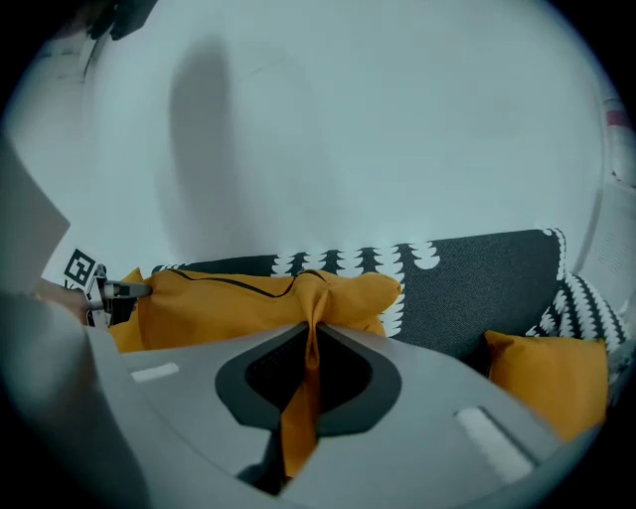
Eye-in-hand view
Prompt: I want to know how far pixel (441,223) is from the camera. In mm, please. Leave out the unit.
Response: 237

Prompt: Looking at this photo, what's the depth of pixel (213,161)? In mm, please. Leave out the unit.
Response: 269

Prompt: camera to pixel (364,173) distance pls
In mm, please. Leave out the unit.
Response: 232

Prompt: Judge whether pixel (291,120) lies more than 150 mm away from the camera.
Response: yes

